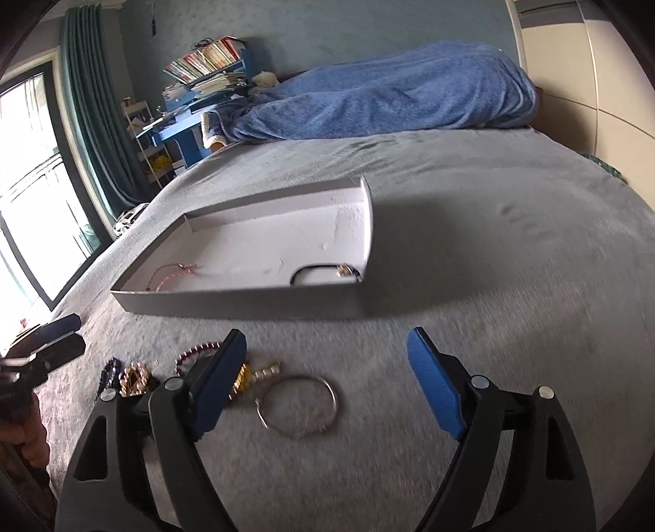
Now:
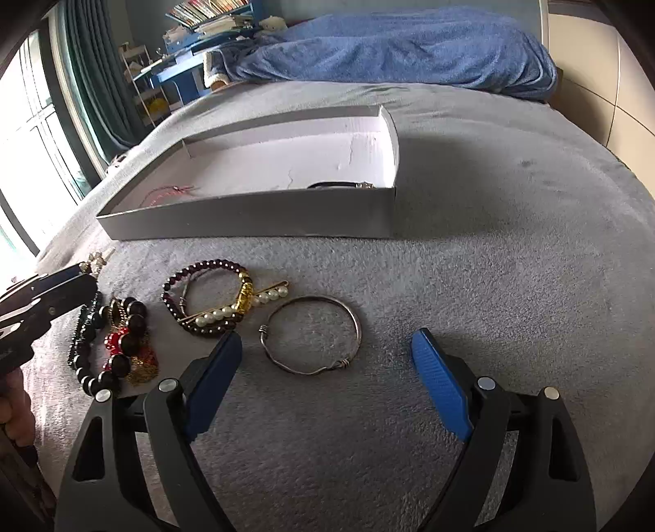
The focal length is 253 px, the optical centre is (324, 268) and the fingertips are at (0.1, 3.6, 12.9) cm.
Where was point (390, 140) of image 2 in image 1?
[368, 217]
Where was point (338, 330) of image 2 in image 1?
[319, 402]
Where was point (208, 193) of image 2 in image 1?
[210, 274]
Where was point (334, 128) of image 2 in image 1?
[321, 201]
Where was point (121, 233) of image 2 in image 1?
[134, 307]
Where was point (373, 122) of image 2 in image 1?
[357, 193]
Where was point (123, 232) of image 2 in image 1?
[135, 307]
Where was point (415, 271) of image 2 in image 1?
[386, 347]
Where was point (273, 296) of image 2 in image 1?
[267, 375]
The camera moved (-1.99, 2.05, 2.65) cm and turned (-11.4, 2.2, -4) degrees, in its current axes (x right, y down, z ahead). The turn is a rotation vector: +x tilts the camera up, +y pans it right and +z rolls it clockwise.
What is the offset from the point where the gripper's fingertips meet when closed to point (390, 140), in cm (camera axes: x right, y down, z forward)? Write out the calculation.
Same point in image 1: (368, 217)
Lens distortion: too large to triangulate
Depth by eye: about 18.7 cm
Right of the camera: about 5.5 cm
Down from the camera: about -10.7 cm
Offset = (right, down, depth) - fingertips = (5.5, -10.7, 18.7) - (0.1, 3.6, 12.9) = (5.4, -14.3, 5.8) cm
If I closed now, would that point be between the fingertips? no
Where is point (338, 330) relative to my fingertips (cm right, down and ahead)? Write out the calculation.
Same point in image 1: (319, 402)
Lens distortion: noticeable, but triangulation still works here
With the camera's turn undone = (319, 402) rotated by (11.4, -2.2, 4) degrees = (303, 342)
Shift in x = 303 - 338 = -35 px
Pixels from centre = 303 - 324 = -21 px
Depth = (focal length * move right - pixels from centre * move ahead) / shift = (253 * (-1.99) - (-21) * 2.65) / (-35) = (-503.47 - (-55.65)) / (-35) = -447.82 / (-35) = 12.8 cm
Right of the camera = (x - centre x) * depth / focal length = (338 - 324) * 12.8 / 253 = 0.7 cm
Down from the camera = (y - centre y) * depth / focal length = (330 - 268) * 12.8 / 253 = 3.1 cm
Offset = (right, down, depth) - fingertips = (0.7, 3.1, 12.8) - (0.1, 3.6, 12.9) = (0.6, -0.5, -0.1) cm
If I closed now, would that point be between the fingertips? yes
